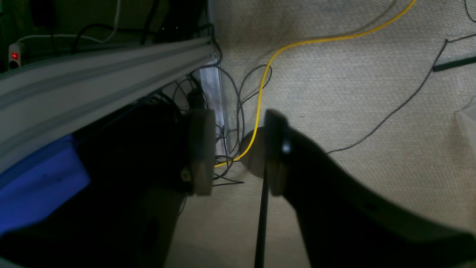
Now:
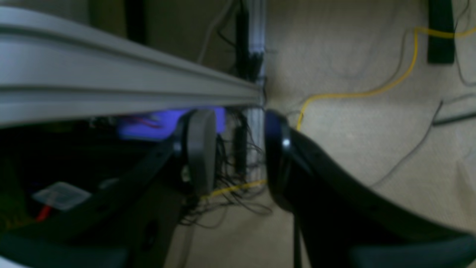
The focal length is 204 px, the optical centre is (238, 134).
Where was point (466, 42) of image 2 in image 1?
out of view
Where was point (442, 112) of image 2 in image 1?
[446, 54]
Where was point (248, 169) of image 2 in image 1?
[214, 140]
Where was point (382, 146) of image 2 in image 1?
[368, 100]
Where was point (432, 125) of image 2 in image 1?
[432, 70]
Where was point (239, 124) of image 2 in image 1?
[193, 89]
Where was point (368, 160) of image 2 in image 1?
[351, 118]
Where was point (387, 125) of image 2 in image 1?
[377, 74]
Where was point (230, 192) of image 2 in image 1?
hidden
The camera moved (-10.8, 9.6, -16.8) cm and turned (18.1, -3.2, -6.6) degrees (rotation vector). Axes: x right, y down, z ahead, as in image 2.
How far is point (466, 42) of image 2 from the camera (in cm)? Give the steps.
Match in image 1: out of view, so can't triangulate
Estimated depth ≈ 65.7 cm
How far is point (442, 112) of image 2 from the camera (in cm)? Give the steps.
Match in image 1: (446, 54)
Lens distortion: too large to triangulate
Estimated depth ≈ 70.6 cm
